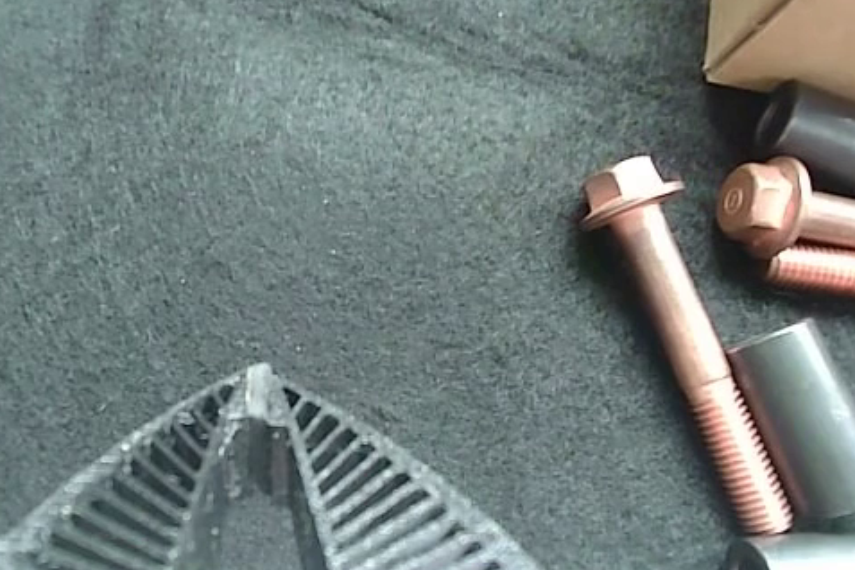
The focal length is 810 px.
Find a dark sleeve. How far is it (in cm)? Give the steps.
Pixel: (812, 420)
Edge pixels: (770, 335), (853, 514)
Apparent size = √((853 - 770)² + (514 - 335)²) = 197 px
Actual size ≈ 3.5 cm
Depth = focal length · actual size / apparent size = 810 · 3.5 / 197 = 14.4 cm
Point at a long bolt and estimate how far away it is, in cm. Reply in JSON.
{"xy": [682, 339], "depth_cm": 15.8}
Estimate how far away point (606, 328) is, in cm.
16.3
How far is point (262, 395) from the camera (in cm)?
11.7
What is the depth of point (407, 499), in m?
0.097
